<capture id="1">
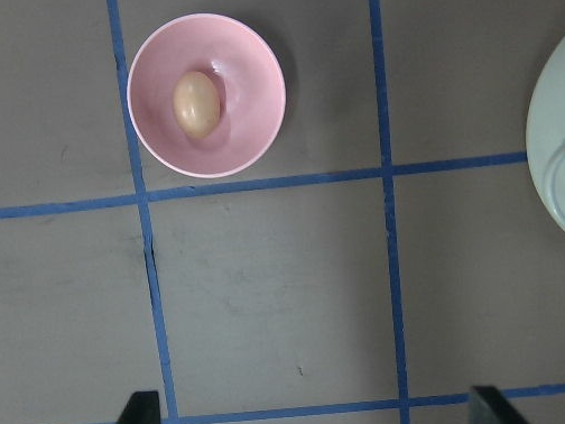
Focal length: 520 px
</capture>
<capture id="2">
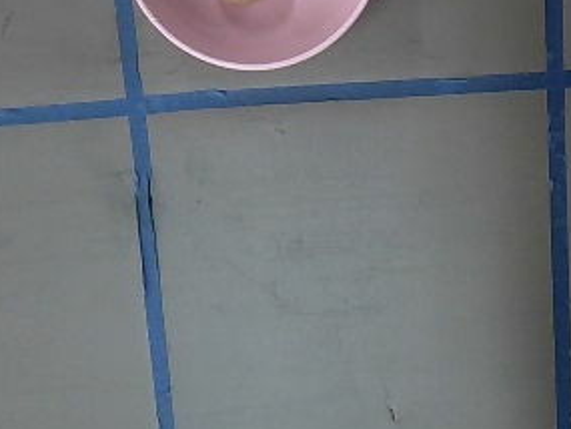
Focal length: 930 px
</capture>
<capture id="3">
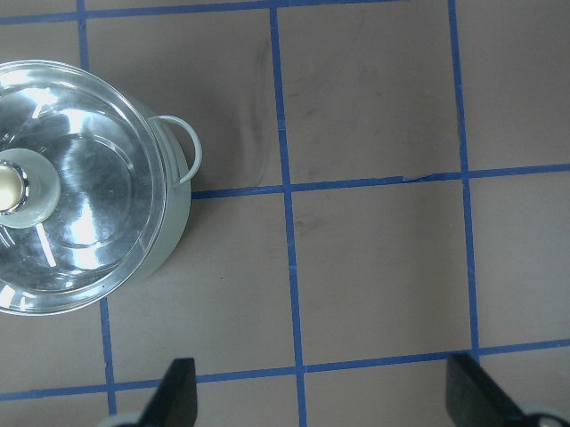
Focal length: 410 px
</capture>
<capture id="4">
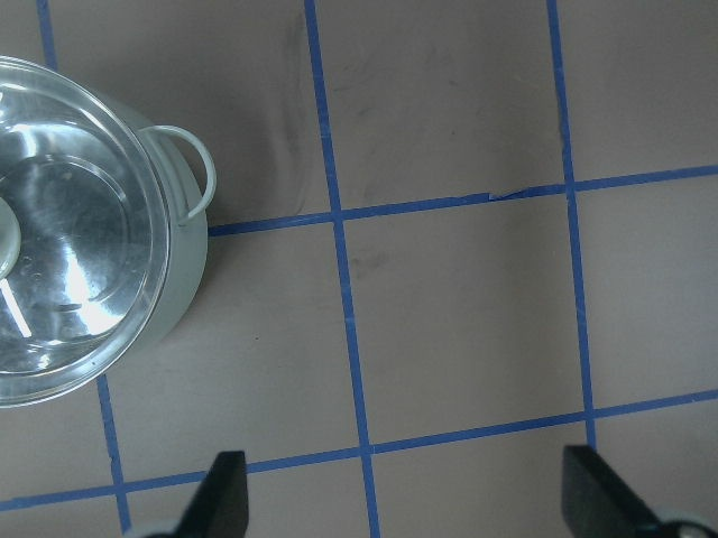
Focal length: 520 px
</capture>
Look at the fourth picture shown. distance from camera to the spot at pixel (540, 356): 0.53 meters
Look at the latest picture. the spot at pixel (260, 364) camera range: 0.51 meters
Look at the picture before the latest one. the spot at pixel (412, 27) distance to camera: 0.54 meters
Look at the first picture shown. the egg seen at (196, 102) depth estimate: 0.46 meters
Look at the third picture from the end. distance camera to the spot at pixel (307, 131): 0.53 meters
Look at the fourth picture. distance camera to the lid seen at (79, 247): 0.45 meters
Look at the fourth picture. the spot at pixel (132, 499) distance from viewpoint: 0.51 meters
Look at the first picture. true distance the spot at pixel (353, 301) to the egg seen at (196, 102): 0.24 meters
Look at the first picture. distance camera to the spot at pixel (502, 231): 0.51 meters
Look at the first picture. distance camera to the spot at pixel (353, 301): 0.52 meters
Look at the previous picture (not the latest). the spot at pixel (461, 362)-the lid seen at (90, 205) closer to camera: the spot at pixel (461, 362)
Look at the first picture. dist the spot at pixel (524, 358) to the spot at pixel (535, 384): 0.03 meters
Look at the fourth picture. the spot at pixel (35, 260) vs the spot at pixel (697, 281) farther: the spot at pixel (697, 281)
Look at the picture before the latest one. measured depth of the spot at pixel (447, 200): 0.54 meters
